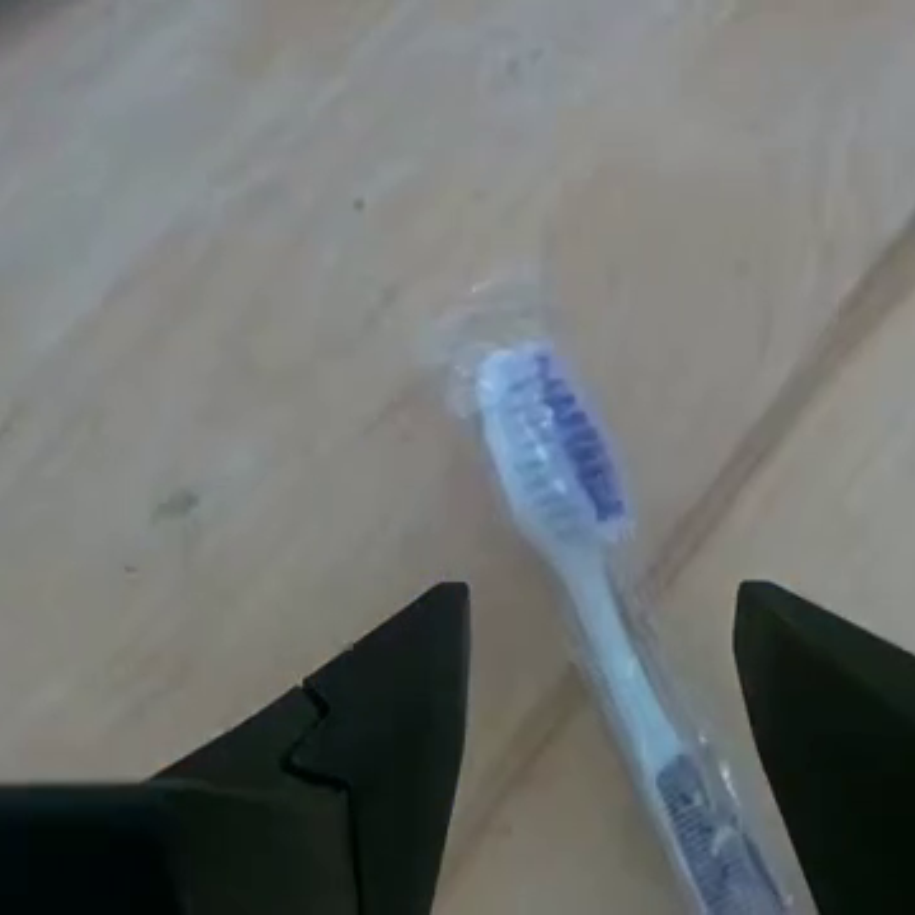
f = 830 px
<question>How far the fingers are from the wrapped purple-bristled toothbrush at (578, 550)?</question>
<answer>Measured at the fingertips, my distance to the wrapped purple-bristled toothbrush at (578, 550) is 17 mm.</answer>
